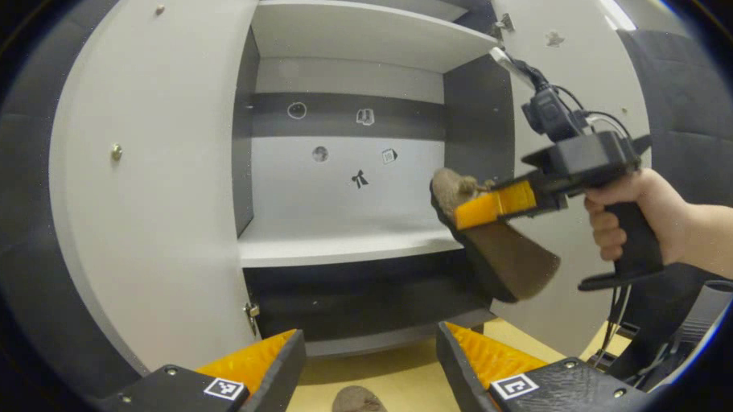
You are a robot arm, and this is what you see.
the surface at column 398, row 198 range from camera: 60.5 cm
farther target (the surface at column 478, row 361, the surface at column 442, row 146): the surface at column 442, row 146
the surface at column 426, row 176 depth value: 61.8 cm
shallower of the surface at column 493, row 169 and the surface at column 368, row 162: the surface at column 493, row 169
